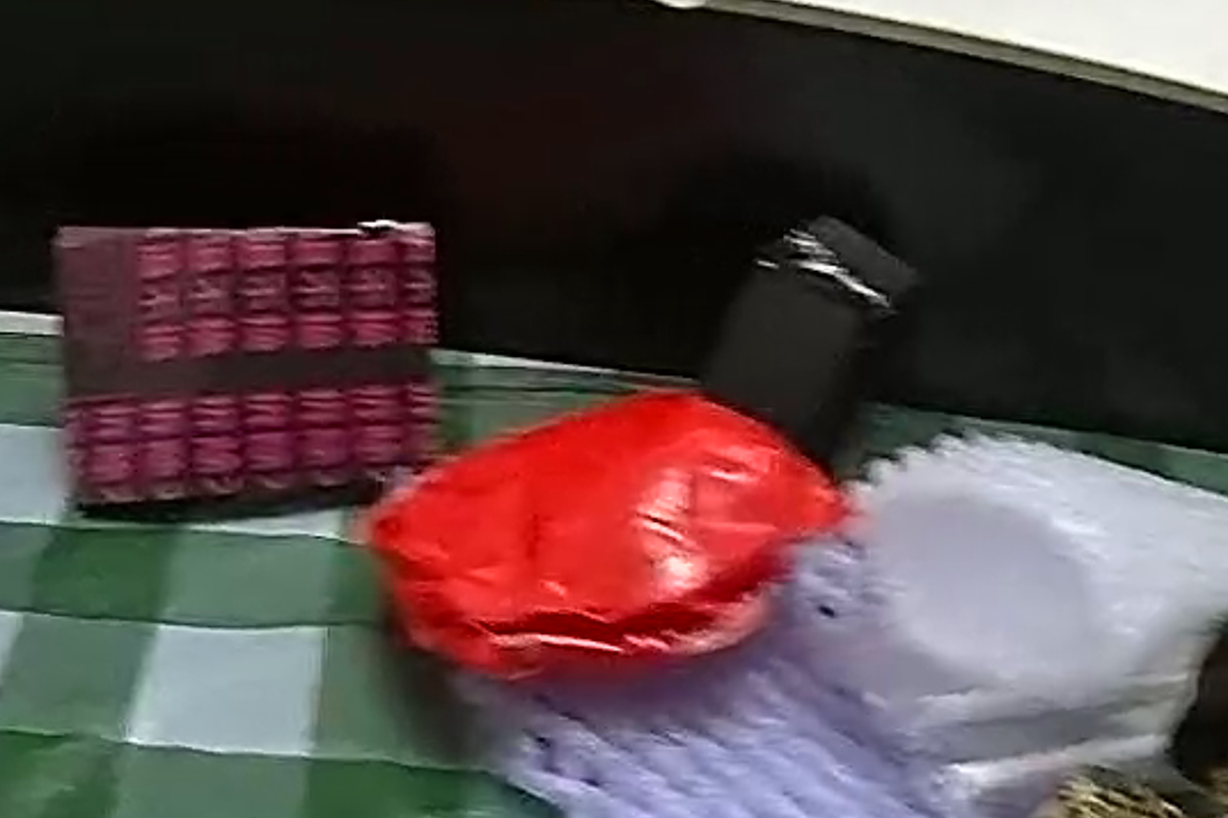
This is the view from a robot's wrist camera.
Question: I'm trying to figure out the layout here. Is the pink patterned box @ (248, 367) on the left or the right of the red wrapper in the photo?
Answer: left

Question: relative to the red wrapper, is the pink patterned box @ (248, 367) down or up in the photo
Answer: up

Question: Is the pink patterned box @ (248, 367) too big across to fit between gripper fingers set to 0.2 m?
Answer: no

